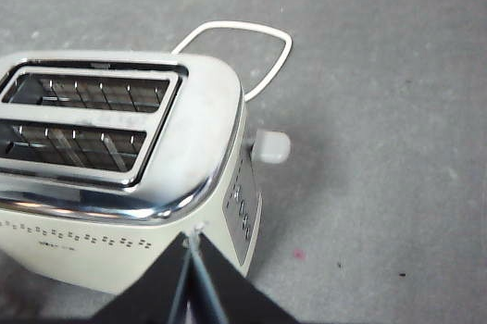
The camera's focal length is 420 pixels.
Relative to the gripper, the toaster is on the left.
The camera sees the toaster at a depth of 13.9 inches.
